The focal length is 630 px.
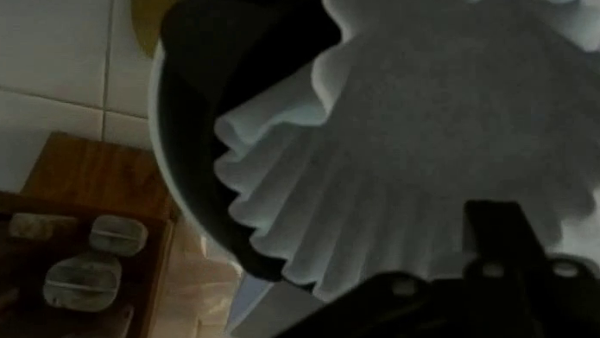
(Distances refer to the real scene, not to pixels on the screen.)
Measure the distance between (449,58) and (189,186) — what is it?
0.087 meters

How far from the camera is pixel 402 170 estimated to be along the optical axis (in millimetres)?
220

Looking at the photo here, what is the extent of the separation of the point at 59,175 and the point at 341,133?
0.367 m

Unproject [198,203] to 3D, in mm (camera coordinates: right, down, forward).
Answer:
(-30, 11, 199)

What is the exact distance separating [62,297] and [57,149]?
0.276m

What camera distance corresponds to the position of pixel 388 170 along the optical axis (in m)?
0.221

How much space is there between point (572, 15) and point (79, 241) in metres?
0.312

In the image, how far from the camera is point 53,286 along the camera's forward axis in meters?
0.293

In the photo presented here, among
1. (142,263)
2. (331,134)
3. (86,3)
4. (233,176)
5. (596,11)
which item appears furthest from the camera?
(86,3)

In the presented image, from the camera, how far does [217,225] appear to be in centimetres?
20.5

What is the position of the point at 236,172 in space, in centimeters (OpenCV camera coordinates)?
(-1.8, 0.1, 18.4)

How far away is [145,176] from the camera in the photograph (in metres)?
0.540

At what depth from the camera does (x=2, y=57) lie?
1.713ft

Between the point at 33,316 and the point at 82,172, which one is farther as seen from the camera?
the point at 82,172

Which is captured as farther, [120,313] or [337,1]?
[120,313]

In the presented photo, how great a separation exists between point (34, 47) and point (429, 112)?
1.322ft

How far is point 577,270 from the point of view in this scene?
12.2cm

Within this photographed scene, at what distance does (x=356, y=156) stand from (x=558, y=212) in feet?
0.228

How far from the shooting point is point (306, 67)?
0.536 ft

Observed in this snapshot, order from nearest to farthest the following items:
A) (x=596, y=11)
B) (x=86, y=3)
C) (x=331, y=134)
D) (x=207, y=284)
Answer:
(x=596, y=11) < (x=331, y=134) < (x=86, y=3) < (x=207, y=284)

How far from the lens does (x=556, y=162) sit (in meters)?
0.200

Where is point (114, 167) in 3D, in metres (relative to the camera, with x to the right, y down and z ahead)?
(-0.149, -0.001, 0.541)
